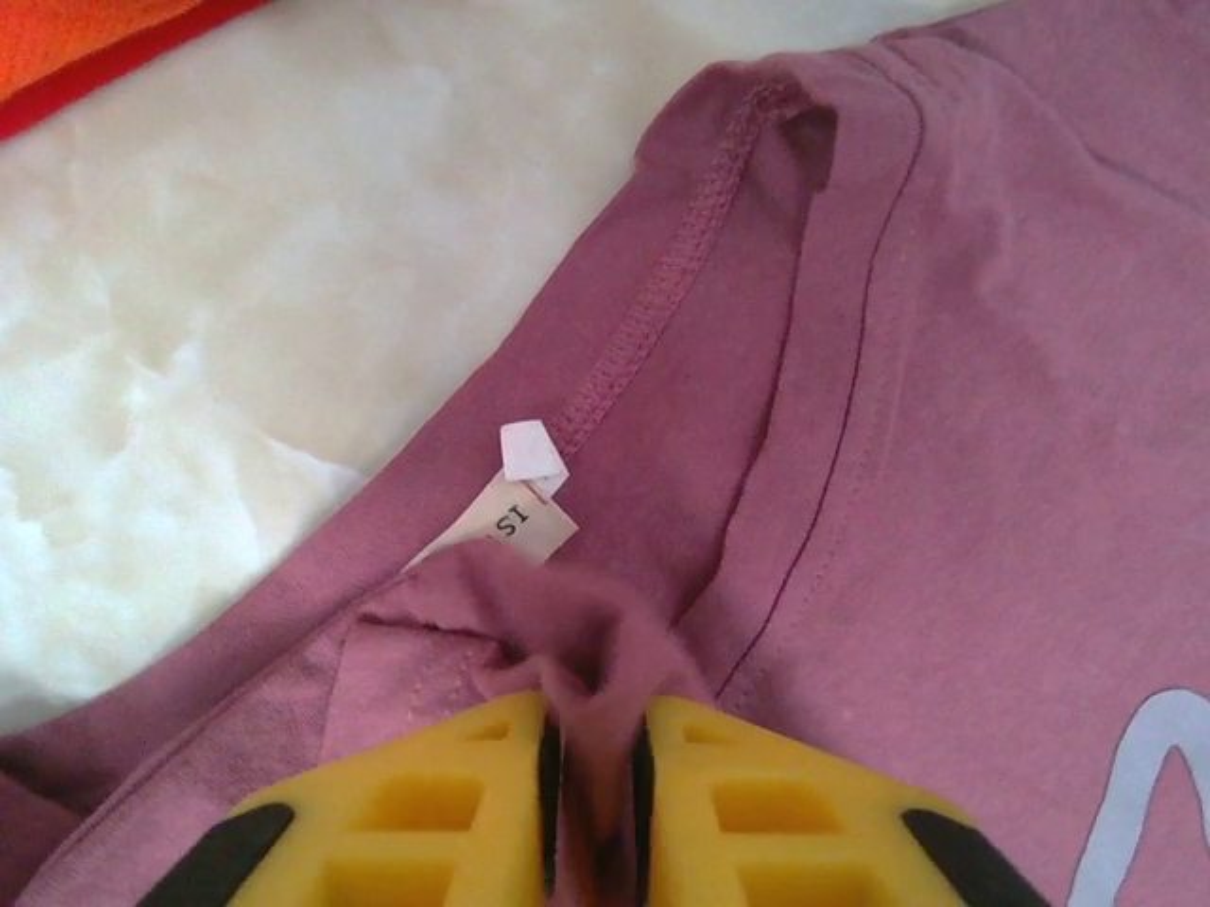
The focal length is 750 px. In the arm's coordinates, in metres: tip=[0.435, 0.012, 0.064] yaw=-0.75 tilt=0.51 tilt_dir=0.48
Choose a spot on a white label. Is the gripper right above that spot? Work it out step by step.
White label: at (513, 520)
Where the gripper would land: (598, 731)
Offset right in the picture ≈ -0.008 m
Offset up in the picture ≈ 0.024 m
Picture right, in the arm's axes = (cos(yaw), sin(yaw)) = (cos(-0.75), sin(-0.75)) = (0.732, -0.682)
Picture up, in the arm's axes = (-sin(yaw), cos(yaw)) = (0.682, 0.732)
Move = offset right × picture right + offset up × picture up = -0.008 × (0.732, -0.682) + 0.024 × (0.682, 0.732) = (0.011, 0.023) m
New position = tip + move = (0.435, 0.012) + (0.011, 0.023) = (0.446, 0.035) m
Distance to move = √(0.011² + 0.023²) = 0.025 m
Lined up (within 0.02 m)? 0.025 ≥ 0.02, so no
